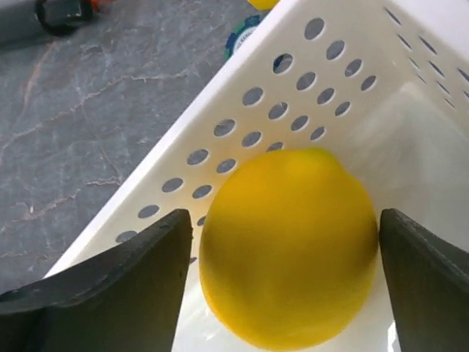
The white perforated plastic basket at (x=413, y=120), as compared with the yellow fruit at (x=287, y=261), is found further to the right in the image.
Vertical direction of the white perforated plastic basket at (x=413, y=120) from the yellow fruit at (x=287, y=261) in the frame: up
